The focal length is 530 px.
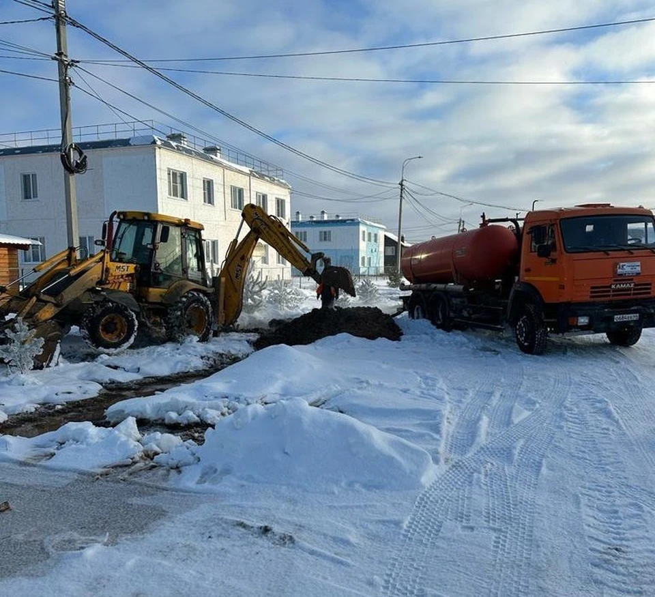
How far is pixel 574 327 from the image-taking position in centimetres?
934

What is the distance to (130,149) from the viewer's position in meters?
23.7

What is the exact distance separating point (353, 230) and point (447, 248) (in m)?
44.6

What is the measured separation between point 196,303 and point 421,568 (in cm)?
894

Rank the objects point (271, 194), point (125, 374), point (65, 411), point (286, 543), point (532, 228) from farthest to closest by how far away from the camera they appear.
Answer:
point (271, 194)
point (532, 228)
point (125, 374)
point (65, 411)
point (286, 543)

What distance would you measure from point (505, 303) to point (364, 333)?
10.4 ft

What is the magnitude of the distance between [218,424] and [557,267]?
6.95 m

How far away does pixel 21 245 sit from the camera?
20781 mm

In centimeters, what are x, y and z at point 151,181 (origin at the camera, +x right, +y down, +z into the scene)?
(-789, -524, 2373)

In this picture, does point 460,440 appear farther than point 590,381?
No

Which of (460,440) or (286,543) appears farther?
(460,440)

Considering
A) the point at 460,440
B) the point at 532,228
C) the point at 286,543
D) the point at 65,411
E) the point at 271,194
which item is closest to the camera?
the point at 286,543

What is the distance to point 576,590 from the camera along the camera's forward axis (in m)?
2.92

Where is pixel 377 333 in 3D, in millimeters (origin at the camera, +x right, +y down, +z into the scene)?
(1122, 794, 11820)

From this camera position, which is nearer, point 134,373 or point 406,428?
point 406,428

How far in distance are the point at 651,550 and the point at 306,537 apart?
2.16 metres

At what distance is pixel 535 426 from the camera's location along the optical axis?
572 cm

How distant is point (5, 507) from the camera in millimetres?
3986

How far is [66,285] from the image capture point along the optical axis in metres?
9.23

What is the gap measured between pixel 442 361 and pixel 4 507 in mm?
7133

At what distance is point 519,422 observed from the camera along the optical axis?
19.3 feet

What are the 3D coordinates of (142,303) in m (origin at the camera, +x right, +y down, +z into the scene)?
(-3.79, 0.10, 10.85)

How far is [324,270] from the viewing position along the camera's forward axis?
1266 cm
